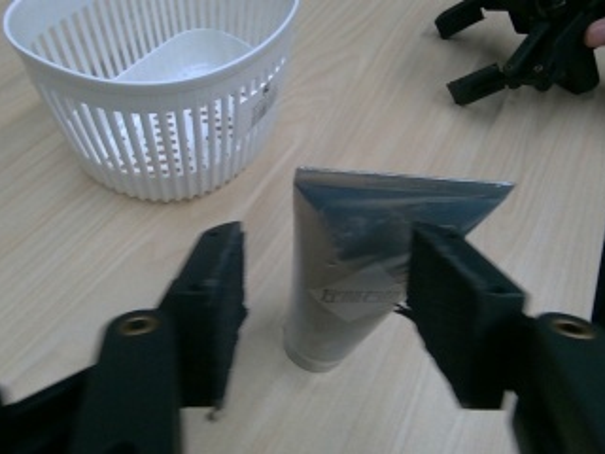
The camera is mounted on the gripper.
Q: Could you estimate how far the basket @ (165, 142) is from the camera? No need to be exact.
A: 21 cm
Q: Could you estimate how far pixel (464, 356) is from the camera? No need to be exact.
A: 8 cm
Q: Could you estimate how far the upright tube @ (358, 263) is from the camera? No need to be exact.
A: 13 cm
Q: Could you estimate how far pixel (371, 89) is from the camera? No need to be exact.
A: 35 cm
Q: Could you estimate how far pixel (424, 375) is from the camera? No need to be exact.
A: 23 cm
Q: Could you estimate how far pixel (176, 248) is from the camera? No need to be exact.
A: 25 cm
